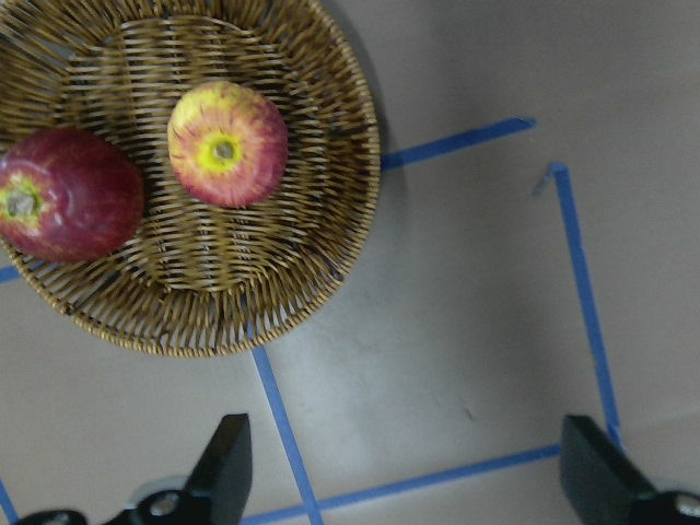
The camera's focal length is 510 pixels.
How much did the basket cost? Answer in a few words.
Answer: Can't tell from the photo.
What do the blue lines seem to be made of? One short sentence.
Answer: They seem to be made of adhesive tape.
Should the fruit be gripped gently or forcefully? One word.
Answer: Gently
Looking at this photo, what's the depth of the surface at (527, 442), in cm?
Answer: 40.5 centimetres
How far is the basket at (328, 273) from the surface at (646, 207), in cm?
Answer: 22.9 centimetres
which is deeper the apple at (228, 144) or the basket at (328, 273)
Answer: the basket
